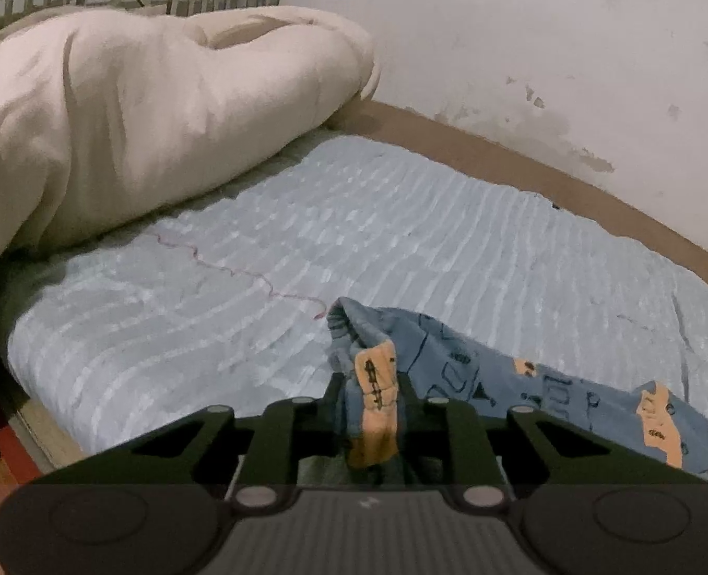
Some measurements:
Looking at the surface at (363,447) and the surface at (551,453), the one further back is the surface at (363,447).
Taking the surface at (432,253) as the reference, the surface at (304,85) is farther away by 8.8 cm.
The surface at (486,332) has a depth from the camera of 26.1 cm.
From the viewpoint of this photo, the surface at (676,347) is 30.2 cm away.
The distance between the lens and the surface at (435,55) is 122.7 cm.
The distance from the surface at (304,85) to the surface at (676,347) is 53.7 cm.
